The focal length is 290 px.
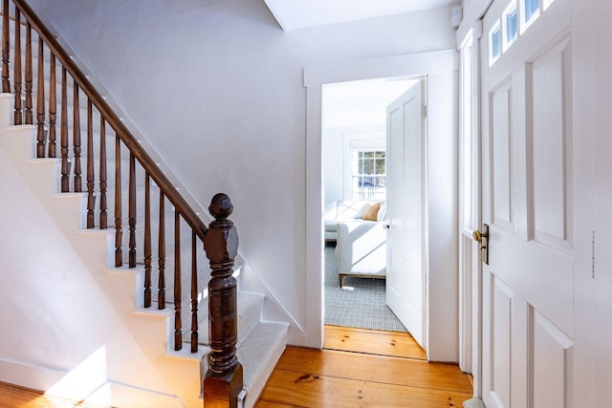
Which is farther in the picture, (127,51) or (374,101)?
(374,101)

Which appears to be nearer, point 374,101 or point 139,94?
point 139,94

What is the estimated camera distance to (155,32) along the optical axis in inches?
96.8

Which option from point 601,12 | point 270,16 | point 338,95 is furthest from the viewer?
point 338,95

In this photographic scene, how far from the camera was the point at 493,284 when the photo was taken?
135cm

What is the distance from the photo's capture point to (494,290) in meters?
1.34

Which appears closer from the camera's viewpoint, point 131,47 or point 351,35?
point 351,35

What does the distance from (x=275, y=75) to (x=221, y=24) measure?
2.07 ft

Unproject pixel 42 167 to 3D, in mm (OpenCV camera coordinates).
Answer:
(-1442, -199, 1605)

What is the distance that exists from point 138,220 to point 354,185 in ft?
15.4

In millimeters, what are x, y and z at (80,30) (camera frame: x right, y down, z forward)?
(-2052, -1586, 2672)

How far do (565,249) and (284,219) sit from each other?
1.68 meters

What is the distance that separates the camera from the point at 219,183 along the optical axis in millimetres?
2359

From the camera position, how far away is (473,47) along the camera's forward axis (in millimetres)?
1550

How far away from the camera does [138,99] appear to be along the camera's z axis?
2.53 metres

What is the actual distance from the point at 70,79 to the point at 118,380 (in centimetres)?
252

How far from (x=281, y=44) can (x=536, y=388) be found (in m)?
2.37

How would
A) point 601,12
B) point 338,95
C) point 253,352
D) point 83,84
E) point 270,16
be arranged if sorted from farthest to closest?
point 338,95, point 270,16, point 253,352, point 83,84, point 601,12

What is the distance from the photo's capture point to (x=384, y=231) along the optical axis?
3.41m

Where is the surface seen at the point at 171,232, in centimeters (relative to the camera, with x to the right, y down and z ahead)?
(-107, 23, 235)

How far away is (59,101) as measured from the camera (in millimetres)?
2289

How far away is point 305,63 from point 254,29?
50 centimetres

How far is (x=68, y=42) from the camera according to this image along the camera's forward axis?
2723mm
